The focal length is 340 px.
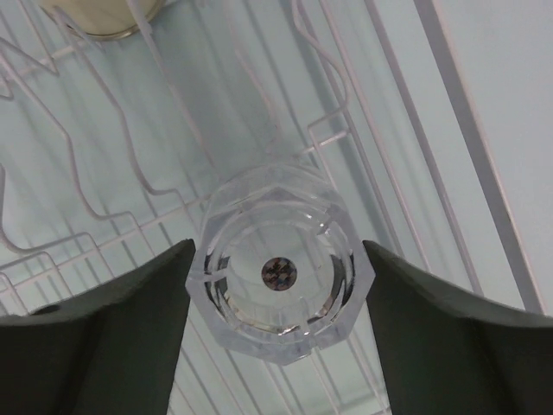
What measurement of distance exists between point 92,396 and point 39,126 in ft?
0.685

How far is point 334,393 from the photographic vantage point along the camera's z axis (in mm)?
249

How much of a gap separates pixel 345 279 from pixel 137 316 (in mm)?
69

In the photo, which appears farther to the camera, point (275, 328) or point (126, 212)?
point (126, 212)

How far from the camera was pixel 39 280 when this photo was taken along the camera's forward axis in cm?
23.4

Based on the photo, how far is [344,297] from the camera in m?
0.122

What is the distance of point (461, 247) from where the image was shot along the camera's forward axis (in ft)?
0.761

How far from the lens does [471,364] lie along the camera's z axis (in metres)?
0.063

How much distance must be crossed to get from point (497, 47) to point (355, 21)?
0.302 feet

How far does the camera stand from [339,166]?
0.223 metres

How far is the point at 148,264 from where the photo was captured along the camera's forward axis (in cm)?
11.3

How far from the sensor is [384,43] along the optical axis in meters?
0.210

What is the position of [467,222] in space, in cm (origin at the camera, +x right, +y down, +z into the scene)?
(12.8, 0.9, 22.9)

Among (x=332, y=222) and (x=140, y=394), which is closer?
(x=140, y=394)

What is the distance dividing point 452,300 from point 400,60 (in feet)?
0.581

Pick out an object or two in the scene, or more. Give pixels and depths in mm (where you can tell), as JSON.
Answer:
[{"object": "tan cup", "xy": [99, 15], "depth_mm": 190}, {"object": "clear glass cup", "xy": [278, 272]}]

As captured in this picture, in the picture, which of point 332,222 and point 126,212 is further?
point 126,212

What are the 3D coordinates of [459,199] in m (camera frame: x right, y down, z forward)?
(0.121, -0.007, 0.227)
